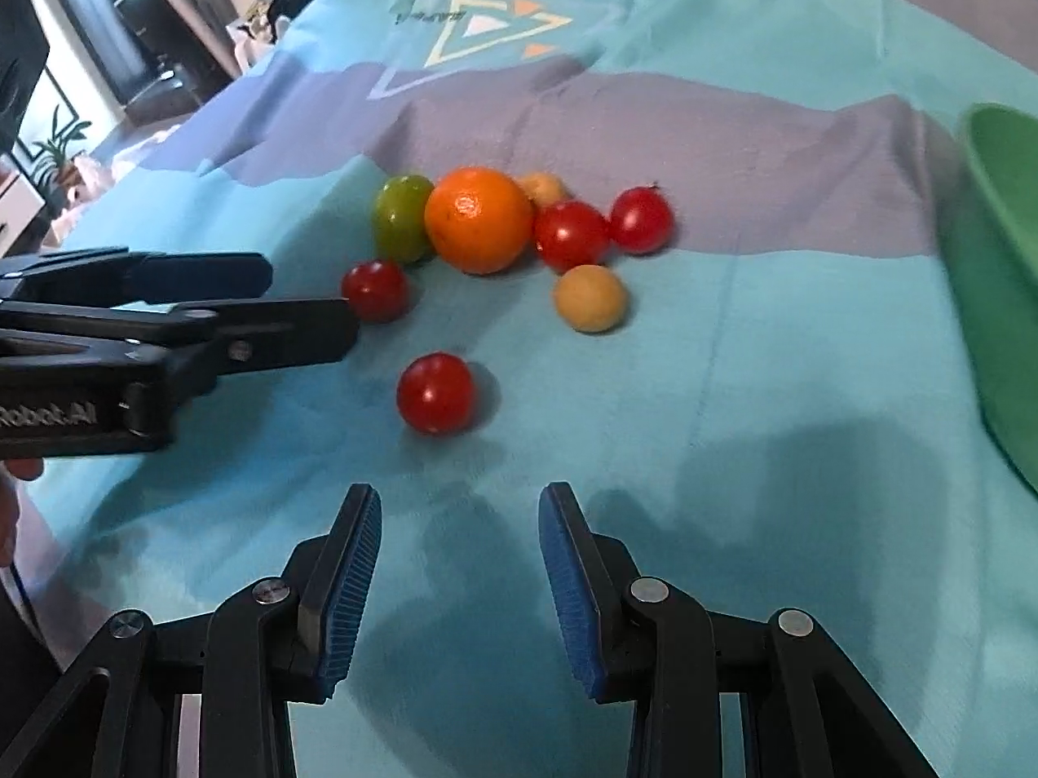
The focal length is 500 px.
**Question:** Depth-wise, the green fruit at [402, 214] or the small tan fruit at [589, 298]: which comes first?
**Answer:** small tan fruit

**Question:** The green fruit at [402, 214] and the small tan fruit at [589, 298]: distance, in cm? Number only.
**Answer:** 9.2

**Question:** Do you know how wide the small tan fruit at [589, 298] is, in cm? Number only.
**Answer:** 2.6

